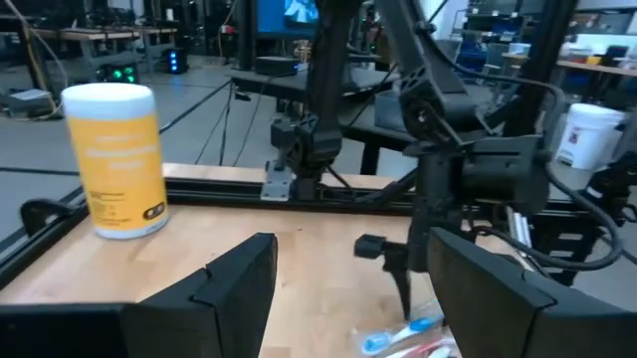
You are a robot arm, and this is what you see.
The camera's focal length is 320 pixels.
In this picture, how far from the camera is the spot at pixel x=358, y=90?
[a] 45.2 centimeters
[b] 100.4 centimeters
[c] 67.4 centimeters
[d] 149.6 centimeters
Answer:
b
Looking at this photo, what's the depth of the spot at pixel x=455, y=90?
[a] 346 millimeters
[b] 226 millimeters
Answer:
a
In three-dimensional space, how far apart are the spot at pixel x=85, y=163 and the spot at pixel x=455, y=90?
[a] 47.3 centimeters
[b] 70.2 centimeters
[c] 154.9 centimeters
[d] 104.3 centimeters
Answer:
a
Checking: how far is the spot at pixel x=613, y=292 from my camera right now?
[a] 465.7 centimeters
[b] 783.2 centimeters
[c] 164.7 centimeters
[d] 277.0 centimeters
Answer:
c
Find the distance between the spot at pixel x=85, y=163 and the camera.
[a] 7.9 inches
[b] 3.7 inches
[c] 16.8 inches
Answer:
c
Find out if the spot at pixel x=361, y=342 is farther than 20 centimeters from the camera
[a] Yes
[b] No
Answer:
a
